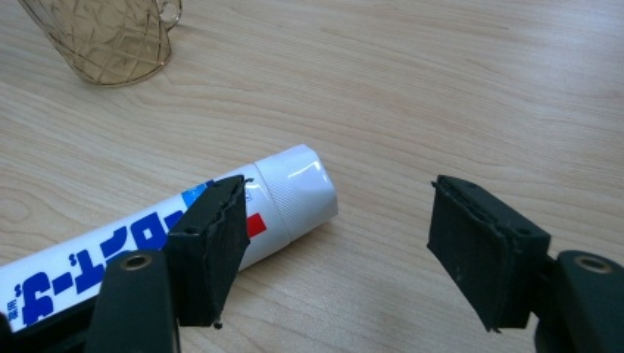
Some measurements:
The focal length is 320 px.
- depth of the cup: 21 cm
